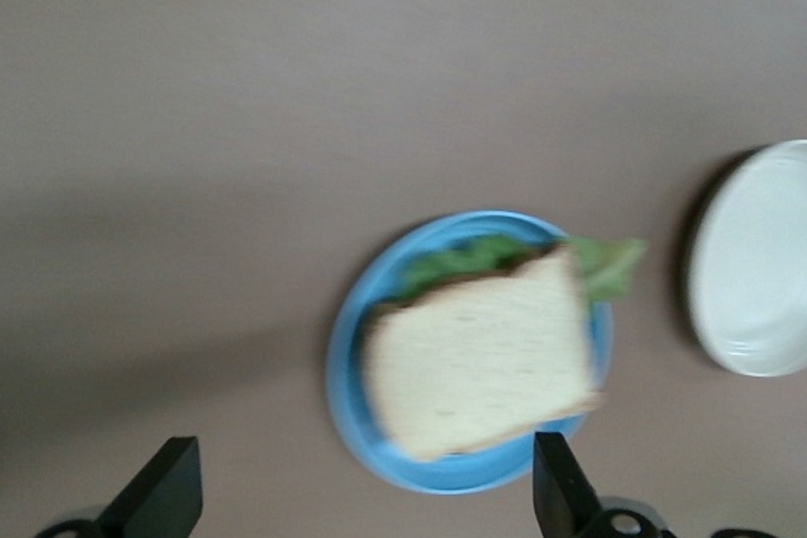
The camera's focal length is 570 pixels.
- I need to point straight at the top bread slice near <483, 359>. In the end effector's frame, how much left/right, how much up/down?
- right by 5.9 cm; down by 3.3 cm
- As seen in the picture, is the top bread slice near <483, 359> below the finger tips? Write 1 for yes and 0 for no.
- 0
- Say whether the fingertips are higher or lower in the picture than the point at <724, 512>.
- higher
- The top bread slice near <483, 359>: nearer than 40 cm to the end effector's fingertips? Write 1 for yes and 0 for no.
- 1
